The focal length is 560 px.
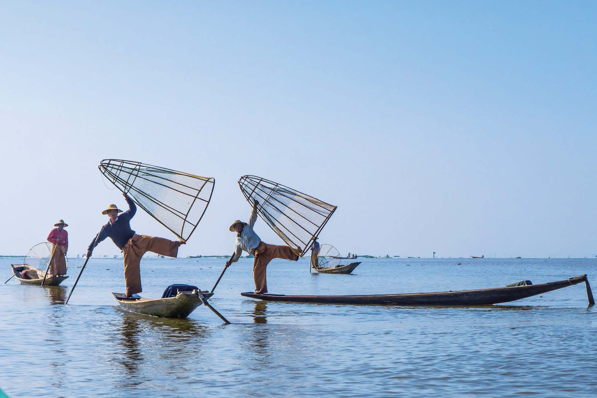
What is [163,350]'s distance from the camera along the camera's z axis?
813 cm

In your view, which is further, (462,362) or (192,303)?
(192,303)

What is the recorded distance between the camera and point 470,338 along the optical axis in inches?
375

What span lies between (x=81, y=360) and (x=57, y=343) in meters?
1.67

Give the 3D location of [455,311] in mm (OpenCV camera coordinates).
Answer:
(3784, 2717, 13562)

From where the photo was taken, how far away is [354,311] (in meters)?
13.7

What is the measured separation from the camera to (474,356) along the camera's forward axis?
311 inches

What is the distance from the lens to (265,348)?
846 cm

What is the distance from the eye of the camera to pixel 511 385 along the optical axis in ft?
20.7

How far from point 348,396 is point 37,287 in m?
20.0

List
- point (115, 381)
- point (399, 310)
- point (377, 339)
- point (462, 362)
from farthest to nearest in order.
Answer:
point (399, 310), point (377, 339), point (462, 362), point (115, 381)

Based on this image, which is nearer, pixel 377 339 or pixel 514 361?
pixel 514 361

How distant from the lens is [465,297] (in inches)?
566

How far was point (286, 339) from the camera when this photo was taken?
9305mm

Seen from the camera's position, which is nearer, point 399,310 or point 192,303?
point 192,303

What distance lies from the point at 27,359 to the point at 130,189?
14.4 feet

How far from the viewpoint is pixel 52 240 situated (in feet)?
69.9

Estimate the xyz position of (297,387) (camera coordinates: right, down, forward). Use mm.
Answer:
(-14, 2046, 6113)

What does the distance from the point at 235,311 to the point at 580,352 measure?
7.95 metres

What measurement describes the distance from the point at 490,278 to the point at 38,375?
39668mm

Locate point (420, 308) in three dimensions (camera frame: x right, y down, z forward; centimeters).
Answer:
(310, 278, 1435)

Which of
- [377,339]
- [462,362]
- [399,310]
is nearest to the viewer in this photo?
[462,362]

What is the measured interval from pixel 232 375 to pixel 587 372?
4348 mm
